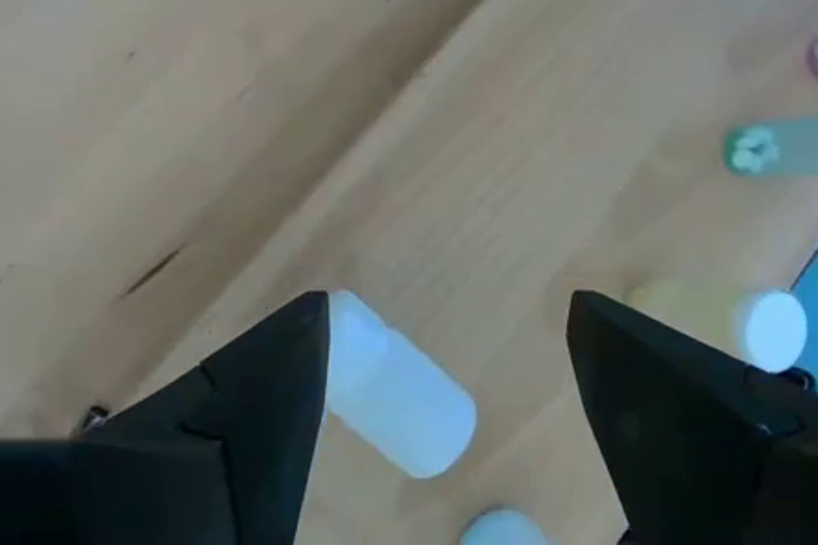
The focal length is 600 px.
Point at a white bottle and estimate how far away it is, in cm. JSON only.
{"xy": [399, 403], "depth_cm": 19.2}
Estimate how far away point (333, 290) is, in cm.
21.1
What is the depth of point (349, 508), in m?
0.216
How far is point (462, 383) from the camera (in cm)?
22.8
